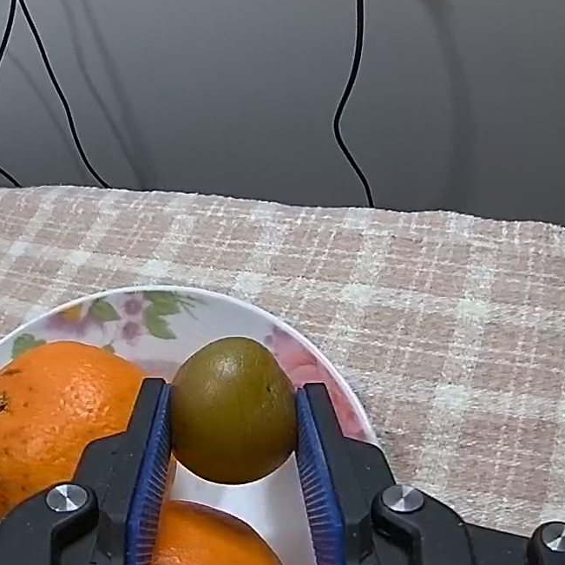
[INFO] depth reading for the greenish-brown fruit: 10.7 centimeters.
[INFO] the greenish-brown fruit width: 2.7 centimeters.
